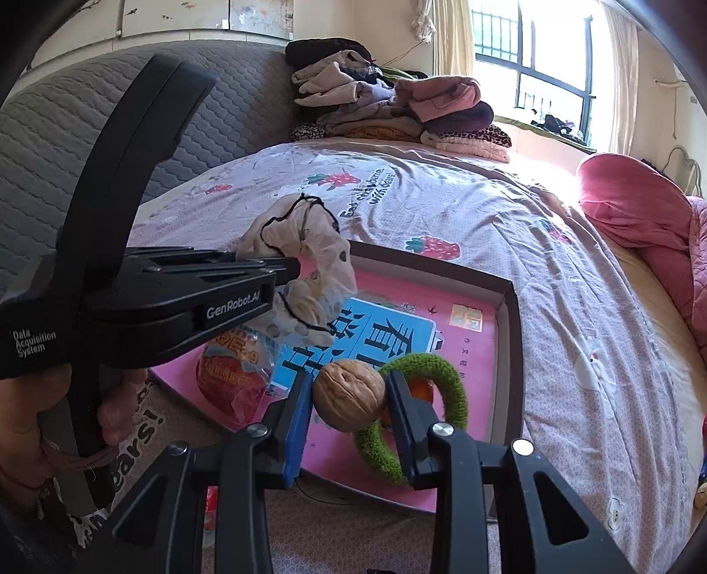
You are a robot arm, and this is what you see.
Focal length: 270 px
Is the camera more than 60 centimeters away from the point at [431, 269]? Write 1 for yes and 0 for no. 0
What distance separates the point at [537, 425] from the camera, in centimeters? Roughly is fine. About 16 centimeters.
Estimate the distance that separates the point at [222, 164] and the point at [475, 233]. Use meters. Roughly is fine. About 0.90 meters.
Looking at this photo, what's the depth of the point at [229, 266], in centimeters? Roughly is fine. About 12 centimeters.
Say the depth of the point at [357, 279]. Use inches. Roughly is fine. About 11 inches.
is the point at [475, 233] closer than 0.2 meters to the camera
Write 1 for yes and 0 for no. 0
